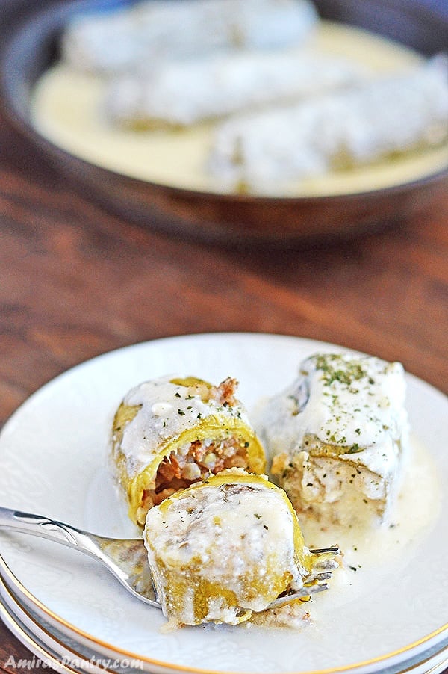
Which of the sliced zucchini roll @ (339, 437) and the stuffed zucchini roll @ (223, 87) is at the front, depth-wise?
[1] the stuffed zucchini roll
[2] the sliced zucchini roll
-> [2]
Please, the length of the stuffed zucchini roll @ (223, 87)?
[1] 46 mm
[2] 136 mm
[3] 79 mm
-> [2]
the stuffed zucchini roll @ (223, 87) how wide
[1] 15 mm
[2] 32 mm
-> [2]
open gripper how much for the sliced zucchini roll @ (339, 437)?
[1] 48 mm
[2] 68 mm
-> [1]
